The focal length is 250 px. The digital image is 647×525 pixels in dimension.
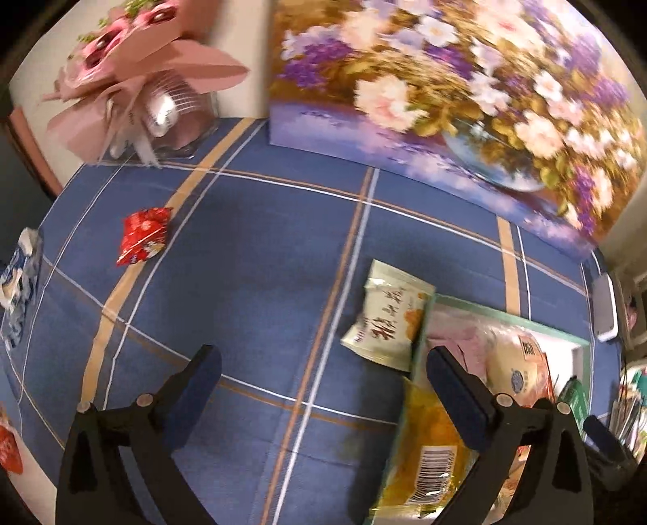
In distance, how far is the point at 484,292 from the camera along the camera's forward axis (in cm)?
23.8

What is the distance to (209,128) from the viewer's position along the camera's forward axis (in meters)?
0.331

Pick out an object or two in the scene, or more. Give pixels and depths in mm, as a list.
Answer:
- flower painting (445, 89): 197 mm
- small red packet (144, 234): 199 mm
- blue plaid tablecloth (251, 291): 226 mm
- pale green packet (388, 315): 203 mm

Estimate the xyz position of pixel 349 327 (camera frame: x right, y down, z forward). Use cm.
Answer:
(2.3, 4.6, 21.6)

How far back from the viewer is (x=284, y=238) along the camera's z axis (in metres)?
0.253

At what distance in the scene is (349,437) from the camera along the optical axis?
0.174 m

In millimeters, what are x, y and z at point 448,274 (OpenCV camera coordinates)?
(136, -1, 246)

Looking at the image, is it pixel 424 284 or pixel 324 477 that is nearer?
pixel 324 477

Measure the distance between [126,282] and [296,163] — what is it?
0.851 ft

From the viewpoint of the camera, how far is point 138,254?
206 mm

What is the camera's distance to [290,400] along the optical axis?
0.609 feet

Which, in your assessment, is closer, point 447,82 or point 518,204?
point 447,82

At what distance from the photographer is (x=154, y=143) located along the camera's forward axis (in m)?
0.257

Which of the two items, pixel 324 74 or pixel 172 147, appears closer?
pixel 324 74

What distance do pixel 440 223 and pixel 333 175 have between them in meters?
0.148

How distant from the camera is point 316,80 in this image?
23.3 cm

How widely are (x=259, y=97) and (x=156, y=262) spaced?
311 millimetres

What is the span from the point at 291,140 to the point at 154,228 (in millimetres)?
218
